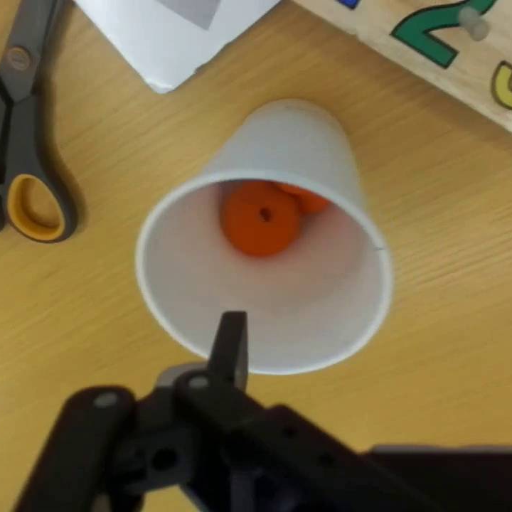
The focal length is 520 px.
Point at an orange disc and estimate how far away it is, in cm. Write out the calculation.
Location: (261, 210)
Opposite edges: (221, 219), (301, 219)
Size in pixels = 301 − 221 = 80 px
True size ≈ 3.8 cm
Depth = focal length × true size / size in pixels = 520 × 3.8 / 80 = 24.7 cm
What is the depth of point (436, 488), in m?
0.087
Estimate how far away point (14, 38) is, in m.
0.239
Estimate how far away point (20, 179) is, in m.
0.281
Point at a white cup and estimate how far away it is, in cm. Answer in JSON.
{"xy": [311, 292], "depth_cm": 22.5}
